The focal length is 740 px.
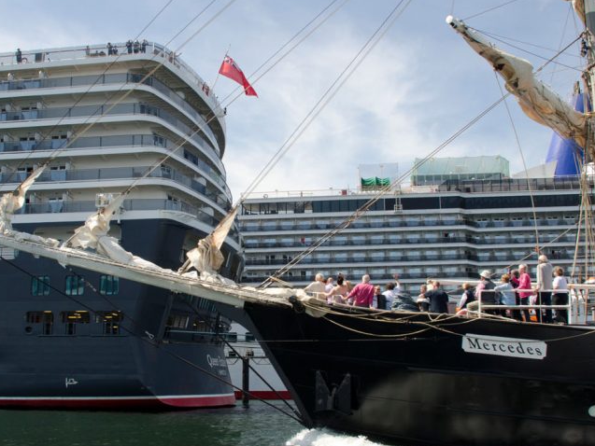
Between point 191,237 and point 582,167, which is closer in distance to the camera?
point 582,167

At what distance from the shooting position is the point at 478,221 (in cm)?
5015

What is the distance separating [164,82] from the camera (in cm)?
2770

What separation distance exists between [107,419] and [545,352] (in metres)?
11.8

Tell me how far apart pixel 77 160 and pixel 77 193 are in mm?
1291

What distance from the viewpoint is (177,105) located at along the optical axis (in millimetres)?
26647

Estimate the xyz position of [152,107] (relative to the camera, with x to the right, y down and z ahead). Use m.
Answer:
(-4.97, -3.95, 25.25)

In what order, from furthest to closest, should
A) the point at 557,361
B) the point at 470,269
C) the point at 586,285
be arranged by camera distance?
the point at 470,269, the point at 586,285, the point at 557,361

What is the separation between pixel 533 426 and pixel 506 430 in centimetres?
44

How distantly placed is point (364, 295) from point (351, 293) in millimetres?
319

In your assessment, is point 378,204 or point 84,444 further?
point 378,204

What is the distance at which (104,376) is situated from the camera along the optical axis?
21.4 m

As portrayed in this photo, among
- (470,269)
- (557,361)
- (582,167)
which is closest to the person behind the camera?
(557,361)

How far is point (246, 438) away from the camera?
1604cm

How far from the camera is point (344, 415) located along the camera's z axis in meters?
13.0

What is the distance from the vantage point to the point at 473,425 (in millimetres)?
12327

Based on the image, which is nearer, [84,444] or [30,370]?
[84,444]

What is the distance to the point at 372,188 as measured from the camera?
186 feet

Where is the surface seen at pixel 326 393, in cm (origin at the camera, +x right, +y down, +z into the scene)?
(50, 297, 1290)

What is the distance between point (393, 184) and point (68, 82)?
16.0m

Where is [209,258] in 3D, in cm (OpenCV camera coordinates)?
(-159, 65, 1333)

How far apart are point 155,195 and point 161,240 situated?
7.14ft

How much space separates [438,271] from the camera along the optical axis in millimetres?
48910
